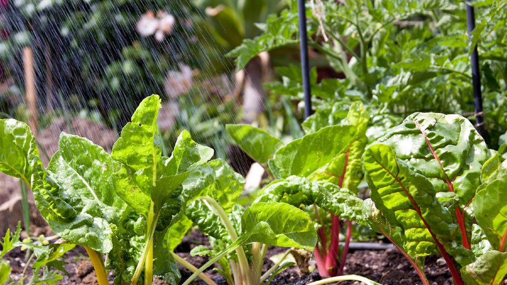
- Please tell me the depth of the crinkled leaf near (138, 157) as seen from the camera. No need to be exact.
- 1.3 metres
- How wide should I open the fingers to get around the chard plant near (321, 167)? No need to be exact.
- 0.3 metres
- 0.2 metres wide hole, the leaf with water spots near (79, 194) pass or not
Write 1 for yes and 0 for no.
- 1
